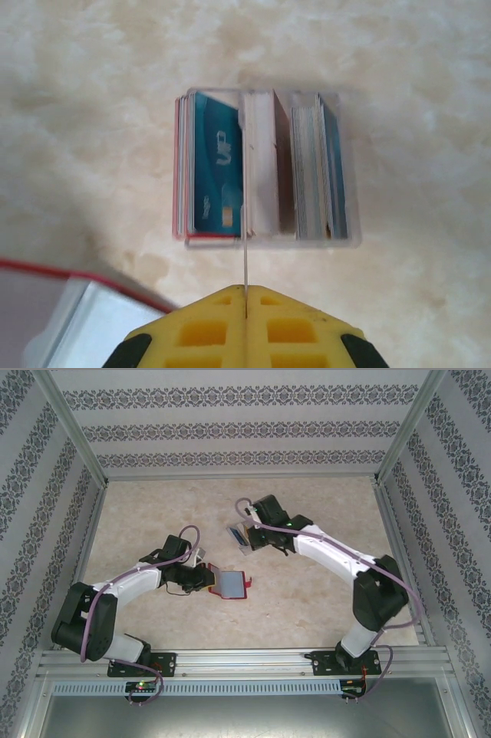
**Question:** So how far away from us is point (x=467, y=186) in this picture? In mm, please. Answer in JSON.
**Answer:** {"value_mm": 229}

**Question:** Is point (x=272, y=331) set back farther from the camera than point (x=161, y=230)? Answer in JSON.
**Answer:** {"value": false}

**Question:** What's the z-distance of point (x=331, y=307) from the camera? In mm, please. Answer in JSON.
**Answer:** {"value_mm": 222}

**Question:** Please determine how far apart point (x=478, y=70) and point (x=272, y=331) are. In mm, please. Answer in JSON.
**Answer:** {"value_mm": 286}

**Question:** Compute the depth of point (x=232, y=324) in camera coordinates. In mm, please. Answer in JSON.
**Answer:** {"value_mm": 68}

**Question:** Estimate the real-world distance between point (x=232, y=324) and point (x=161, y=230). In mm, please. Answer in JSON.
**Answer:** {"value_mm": 188}

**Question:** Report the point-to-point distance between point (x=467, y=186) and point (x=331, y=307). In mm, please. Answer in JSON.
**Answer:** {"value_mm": 140}

